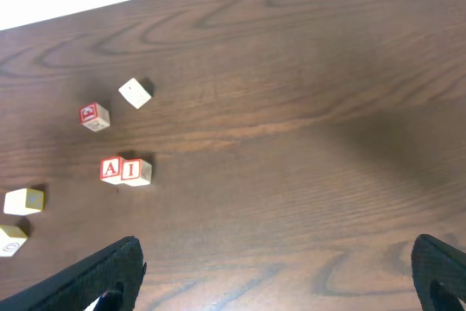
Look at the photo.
Reading the image line by line, starting at the top like a page of text, which of the cube near column 136, row 168 or the plain pale block near column 133, row 91 comes later?
The cube
Assuming grippers parked at each side edge of the image and the closer one picks things up, will the right gripper pick up the plain pale block near column 133, row 91?
No
Pushed sideways the long way to the frame's border, which border does the cube near column 136, row 168 hit, left or right?
Right
